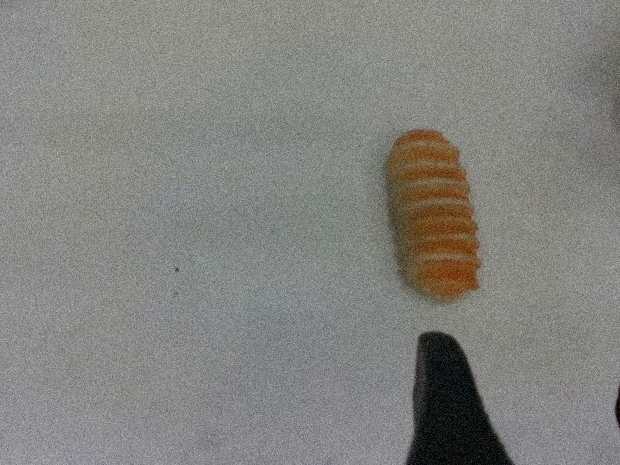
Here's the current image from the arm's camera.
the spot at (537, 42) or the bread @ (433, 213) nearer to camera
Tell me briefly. The nearer one is the bread @ (433, 213).
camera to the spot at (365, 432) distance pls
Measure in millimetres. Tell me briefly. The camera is 436 mm from the spot at (365, 432).
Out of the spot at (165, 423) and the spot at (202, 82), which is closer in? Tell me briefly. The spot at (165, 423) is in front.
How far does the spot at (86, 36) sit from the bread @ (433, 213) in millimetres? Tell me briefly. 363 mm
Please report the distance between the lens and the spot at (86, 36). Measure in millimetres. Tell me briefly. Roughly 561 mm.
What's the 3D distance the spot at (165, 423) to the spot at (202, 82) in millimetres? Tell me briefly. About 302 mm, straight-line.
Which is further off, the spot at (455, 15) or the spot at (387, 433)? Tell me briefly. Probably the spot at (455, 15).
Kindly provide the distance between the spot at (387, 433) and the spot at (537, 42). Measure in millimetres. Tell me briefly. Close to 405 mm.
